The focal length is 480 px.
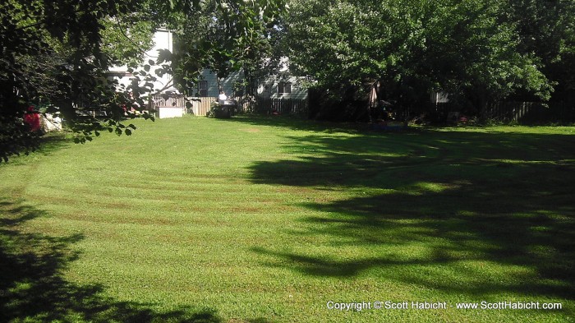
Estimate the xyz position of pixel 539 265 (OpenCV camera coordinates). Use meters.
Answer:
(3.01, 1.24, 5.75)

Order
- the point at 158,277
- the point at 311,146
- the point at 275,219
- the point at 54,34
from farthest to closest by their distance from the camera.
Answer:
the point at 311,146
the point at 275,219
the point at 158,277
the point at 54,34

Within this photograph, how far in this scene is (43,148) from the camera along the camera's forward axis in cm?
1664

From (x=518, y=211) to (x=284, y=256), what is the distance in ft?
15.0

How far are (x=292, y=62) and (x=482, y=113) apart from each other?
14.5m

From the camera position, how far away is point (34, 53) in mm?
4074

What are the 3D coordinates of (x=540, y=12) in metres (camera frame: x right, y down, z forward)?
(16.67, -9.78, 31.66)

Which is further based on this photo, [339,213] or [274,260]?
[339,213]

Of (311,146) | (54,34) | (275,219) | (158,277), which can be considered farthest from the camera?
(311,146)

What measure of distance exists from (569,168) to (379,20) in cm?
1486

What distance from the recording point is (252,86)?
46.9m

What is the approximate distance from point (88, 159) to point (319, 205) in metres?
8.61

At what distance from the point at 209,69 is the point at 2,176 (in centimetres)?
986

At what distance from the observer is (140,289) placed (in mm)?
5227

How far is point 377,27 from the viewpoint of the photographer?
25531 millimetres

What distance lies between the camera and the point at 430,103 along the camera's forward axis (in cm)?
3394

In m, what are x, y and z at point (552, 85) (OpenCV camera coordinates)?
(18.39, -5.25, 33.41)

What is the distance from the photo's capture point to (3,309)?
4.77 metres

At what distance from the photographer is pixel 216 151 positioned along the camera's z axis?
53.6ft

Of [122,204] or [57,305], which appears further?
[122,204]

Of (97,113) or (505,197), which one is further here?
(505,197)

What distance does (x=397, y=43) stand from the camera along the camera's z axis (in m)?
25.0

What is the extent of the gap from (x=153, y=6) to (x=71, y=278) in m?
3.45
